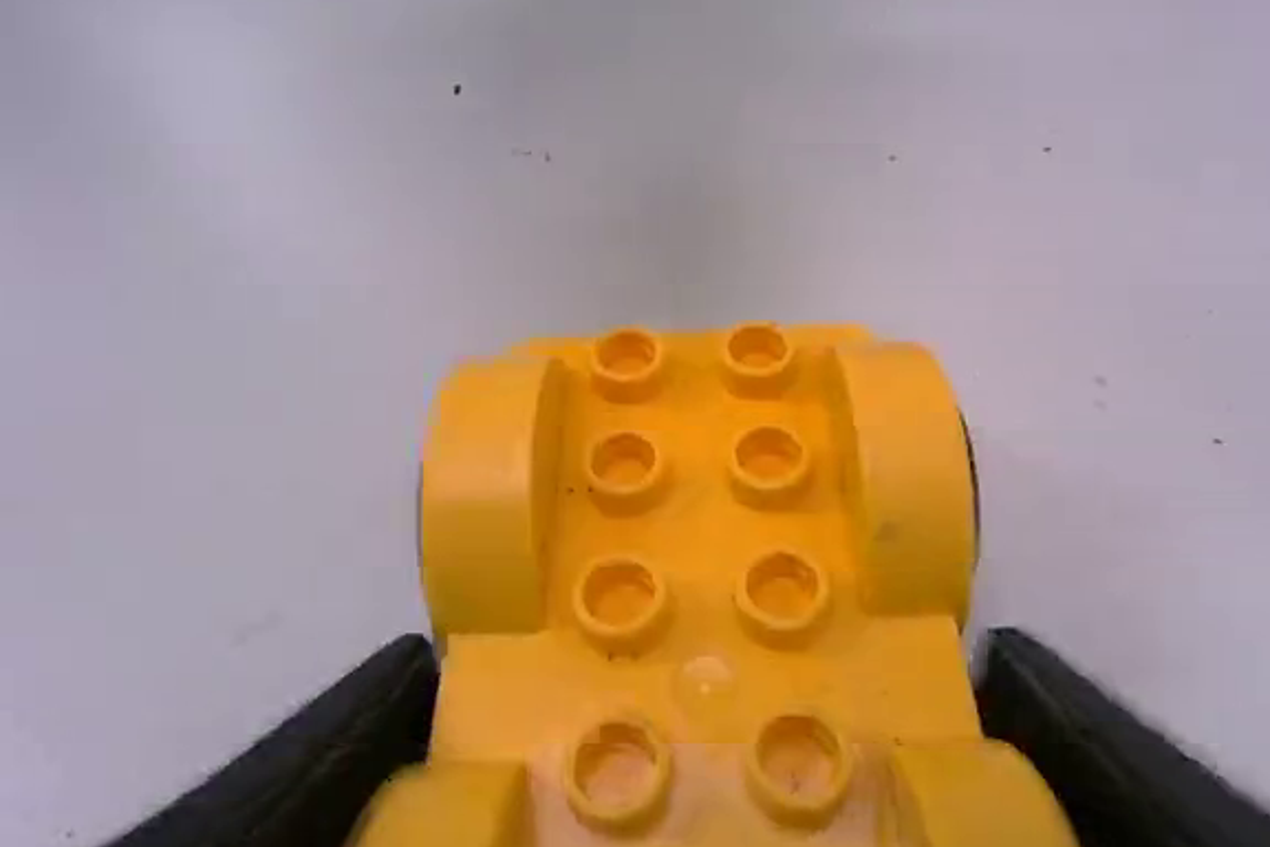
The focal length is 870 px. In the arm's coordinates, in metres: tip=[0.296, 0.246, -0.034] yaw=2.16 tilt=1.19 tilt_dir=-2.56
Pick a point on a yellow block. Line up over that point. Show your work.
Yellow block: at (697, 541)
Going straight down, the gripper lands at: (714, 682)
Gap right in the image ≈ -0.002 m
Gap up in the image ≈ 0.008 m
Image right, in the arm's axes = (cos(yaw), sin(yaw)) = (cos(2.16), sin(2.16)) = (-0.556, 0.831)
Image up, in the arm's axes = (-sin(yaw), cos(yaw)) = (-0.831, -0.556)
Move = gap right × image right + gap up × image up = -0.002 × (-0.556, 0.831) + 0.008 × (-0.831, -0.556) = (-0.006, -0.006) m
Goal = tip + move = (0.296, 0.246) + (-0.006, -0.006) = (0.290, 0.240) m
Length of the move = √((-0.006)² + (-0.006)²) = 0.008 m
Lined up before moving (within 0.02 m)? 0.008 < 0.02, so yes
